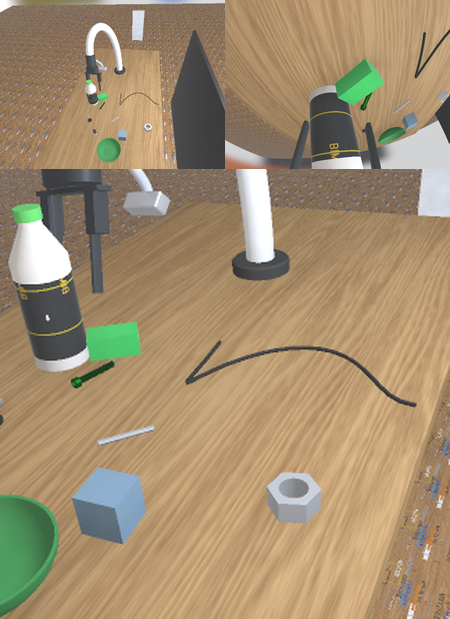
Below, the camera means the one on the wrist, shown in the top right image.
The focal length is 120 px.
What's the range from the camera to the cube at 409,121?
Approximately 0.336 metres.

How far is the nut at 443,95 from me, looking through this camera?
About 0.286 metres from the camera.

Let me check the distance from the nut at 443,95 to the cube at 409,121.
~0.144 metres

Tell me how far into the scene the bowl at 390,133 sits, measured from the camera.
Close to 0.378 metres.

What's the as-the-crow-flies distance from the bowl at 390,133 to the surface at 443,69?
About 0.275 metres apart.

The block at 358,83 to the bottle at 332,136, how far?
About 0.075 metres.

Need the farther of the block at 358,83 and the bottle at 332,136 from the camera.
That would be the block.

What's the camera's distance to the bolt at 364,105?
I'd say 0.237 metres.

